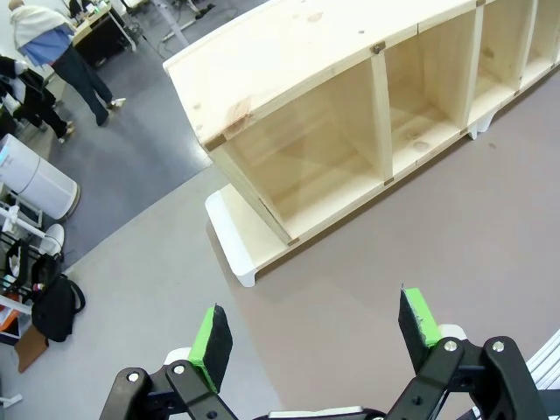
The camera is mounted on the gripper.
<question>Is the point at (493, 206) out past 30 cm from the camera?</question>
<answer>yes</answer>
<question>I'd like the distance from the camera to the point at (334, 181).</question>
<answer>Maybe 54.0 cm.</answer>
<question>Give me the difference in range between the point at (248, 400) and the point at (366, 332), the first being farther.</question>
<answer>70.7 cm.</answer>
